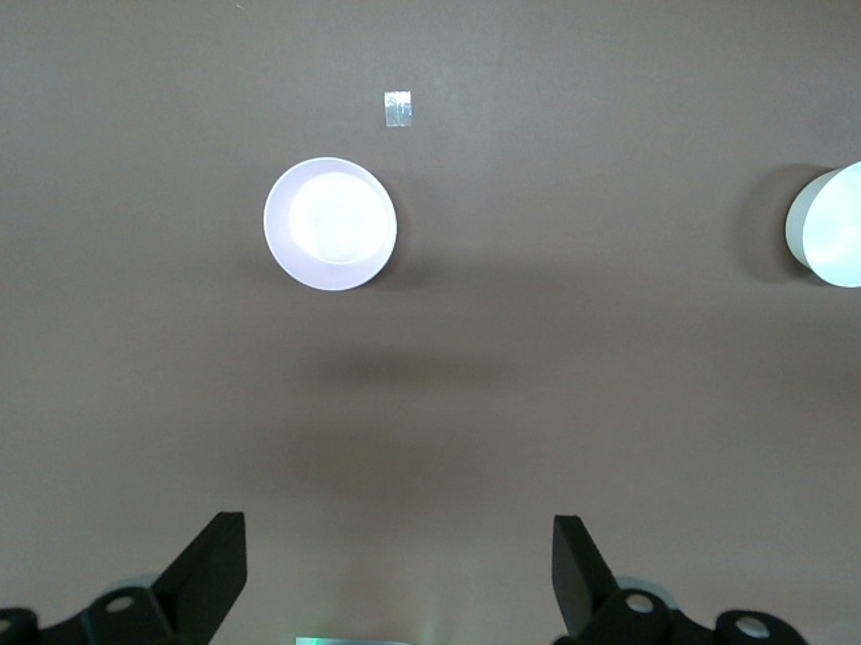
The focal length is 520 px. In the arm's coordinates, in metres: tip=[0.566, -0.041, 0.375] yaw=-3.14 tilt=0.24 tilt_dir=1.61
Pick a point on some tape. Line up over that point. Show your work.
Tape: at (398, 109)
Where the gripper would land: (420, 267)
Error right in the picture ≈ -0.017 m
Error up in the picture ≈ 0.150 m
Picture right, in the arm's axes = (cos(yaw), sin(yaw)) = (cos(-3.14), sin(-3.14)) = (-1.000, -0.002)
Picture up, in the arm's axes = (-sin(yaw), cos(yaw)) = (0.002, -1.000)
Move = error right · picture right + error up · picture up = -0.017 · (-1.000, -0.002) + 0.150 · (0.002, -1.000) = (0.017, -0.150) m
New position = tip + move = (0.566, -0.041) + (0.017, -0.150) = (0.583, -0.191) m
Length of the move = √(0.017² + (-0.150)²) = 0.151 m
Lined up to begin with (within 0.02 m)? 0.151 ≥ 0.02, so no
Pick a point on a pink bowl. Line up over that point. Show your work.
Pink bowl: at (330, 225)
Where the gripper would land: (420, 267)
Error right in the picture ≈ -0.088 m
Error up in the picture ≈ 0.044 m
Picture right, in the arm's axes = (cos(yaw), sin(yaw)) = (cos(-3.14), sin(-3.14)) = (-1.000, -0.002)
Picture up, in the arm's axes = (-sin(yaw), cos(yaw)) = (0.002, -1.000)
Move = error right · picture right + error up · picture up = -0.088 · (-1.000, -0.002) + 0.044 · (0.002, -1.000) = (0.088, -0.044) m
New position = tip + move = (0.566, -0.041) + (0.088, -0.044) = (0.654, -0.085) m
Length of the move = √(0.088² + (-0.044)²) = 0.098 m
Lined up to begin with (within 0.02 m)? 0.098 ≥ 0.02, so no
